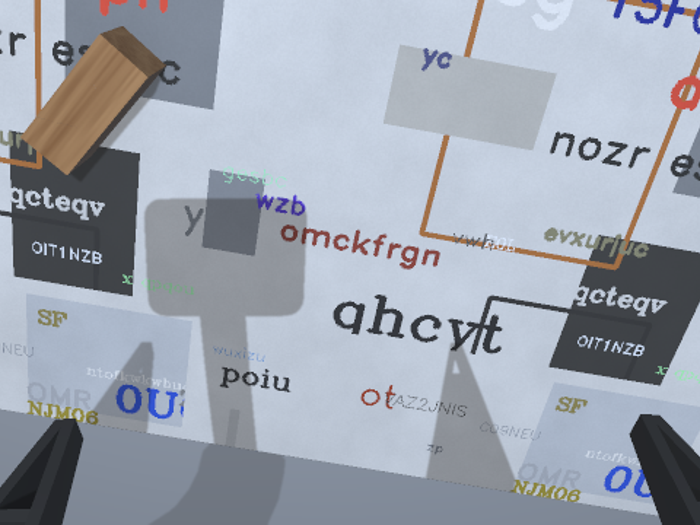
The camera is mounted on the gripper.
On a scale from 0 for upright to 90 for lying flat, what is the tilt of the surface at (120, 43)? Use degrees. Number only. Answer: 1
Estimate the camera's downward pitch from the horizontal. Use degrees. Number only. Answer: 65
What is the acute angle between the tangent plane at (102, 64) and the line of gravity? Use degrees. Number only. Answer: 90
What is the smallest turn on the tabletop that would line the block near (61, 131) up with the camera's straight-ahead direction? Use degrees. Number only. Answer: 44
